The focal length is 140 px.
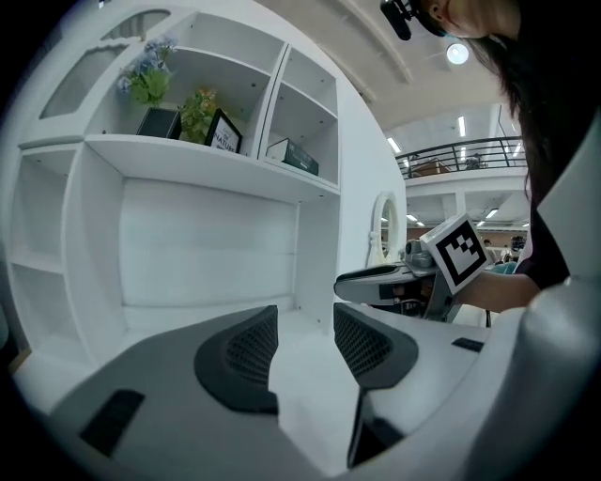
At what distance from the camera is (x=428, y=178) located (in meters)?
2.630

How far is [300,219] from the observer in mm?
633

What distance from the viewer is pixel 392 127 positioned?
348.8 centimetres

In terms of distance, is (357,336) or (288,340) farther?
(288,340)

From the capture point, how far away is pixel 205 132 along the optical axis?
0.330m

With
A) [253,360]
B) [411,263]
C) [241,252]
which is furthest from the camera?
[241,252]

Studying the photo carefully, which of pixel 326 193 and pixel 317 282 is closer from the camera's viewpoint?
pixel 326 193

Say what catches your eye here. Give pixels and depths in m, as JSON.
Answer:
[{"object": "green pack", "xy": [299, 157], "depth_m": 0.365}]

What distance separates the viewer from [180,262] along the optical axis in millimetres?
381

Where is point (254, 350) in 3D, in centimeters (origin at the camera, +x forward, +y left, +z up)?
(6.4, 2.7, -6.4)

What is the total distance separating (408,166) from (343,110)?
3.726m

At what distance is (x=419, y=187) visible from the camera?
2.877 m

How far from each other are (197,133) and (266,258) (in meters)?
0.515

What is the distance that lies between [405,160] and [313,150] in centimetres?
447.5

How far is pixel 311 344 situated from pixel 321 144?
75.5 cm

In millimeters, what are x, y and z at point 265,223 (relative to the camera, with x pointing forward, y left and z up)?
(563, 150, 51)

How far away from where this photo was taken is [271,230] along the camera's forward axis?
580 millimetres

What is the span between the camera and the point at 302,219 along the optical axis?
2.032 ft
